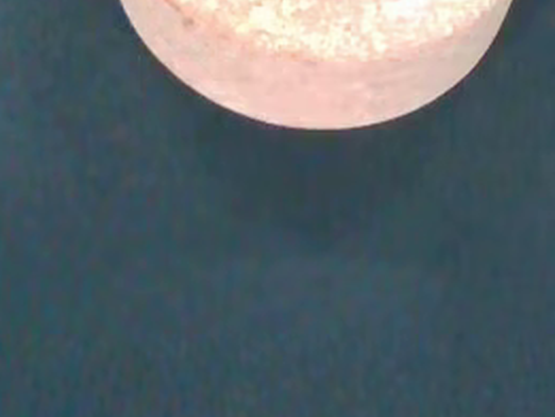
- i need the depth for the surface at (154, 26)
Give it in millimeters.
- 229 millimetres
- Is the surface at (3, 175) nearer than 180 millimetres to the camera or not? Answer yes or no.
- no
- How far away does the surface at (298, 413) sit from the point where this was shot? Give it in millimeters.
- 221 millimetres
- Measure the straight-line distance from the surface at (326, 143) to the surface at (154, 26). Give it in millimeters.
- 37 millimetres
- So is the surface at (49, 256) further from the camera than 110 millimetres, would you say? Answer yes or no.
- yes
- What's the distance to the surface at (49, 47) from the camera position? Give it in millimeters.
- 241 millimetres
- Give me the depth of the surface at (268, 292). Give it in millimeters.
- 228 millimetres
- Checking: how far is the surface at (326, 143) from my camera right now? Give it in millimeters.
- 237 millimetres
